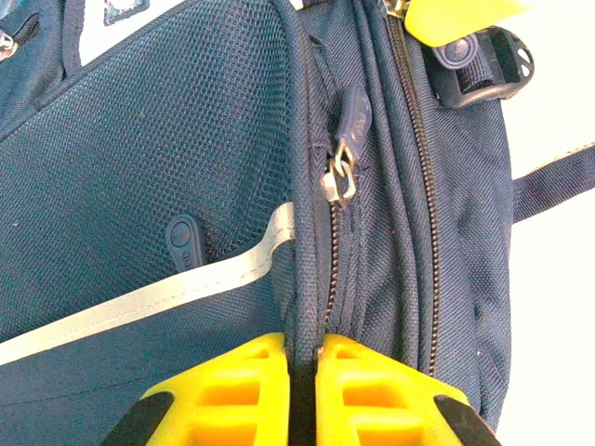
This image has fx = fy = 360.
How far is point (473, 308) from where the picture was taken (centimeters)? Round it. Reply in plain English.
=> In this image, the depth of point (473, 308) is roughly 12 cm.
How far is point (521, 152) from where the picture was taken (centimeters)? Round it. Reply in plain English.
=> Point (521, 152) has a depth from the camera of 20 cm.
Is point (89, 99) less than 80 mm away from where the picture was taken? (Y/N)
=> N
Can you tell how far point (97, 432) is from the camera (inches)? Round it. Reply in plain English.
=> Point (97, 432) lies at roughly 5 in from the camera.
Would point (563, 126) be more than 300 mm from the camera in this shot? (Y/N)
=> N
